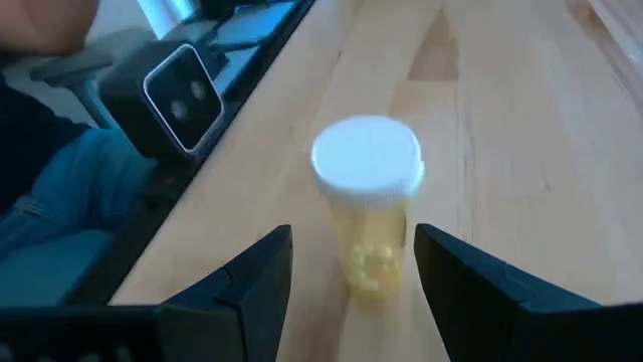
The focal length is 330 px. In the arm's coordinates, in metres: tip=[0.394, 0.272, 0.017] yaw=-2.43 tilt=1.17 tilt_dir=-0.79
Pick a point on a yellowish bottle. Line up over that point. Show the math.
Yellowish bottle: pixel (367, 164)
Going straight down, the gripper lands at: (359, 236)
Error right in the image: about 0.005 m
Error up in the image: about -0.010 m, ignoring height (the point only appears above the landing spot because of the viewpoint)
Image right, in the arm's axes = (cos(yaw), sin(yaw)) = (cos(-2.43), sin(-2.43)) = (-0.757, -0.653)
Image up, in the arm's axes = (-sin(yaw), cos(yaw)) = (0.653, -0.757)
Move = error right * image right + error up * image up = 0.005 * (-0.757, -0.653) + (-0.010) * (0.653, -0.757) = (-0.010, 0.004) m
Target = tip + move = (0.394, 0.272) + (-0.010, 0.004) = (0.384, 0.276) m
Length of the move = sqrt((-0.010)^2 + 0.004^2) = 0.011 m
Lined up already (within 0.02 m)? 0.011 < 0.02, so yes
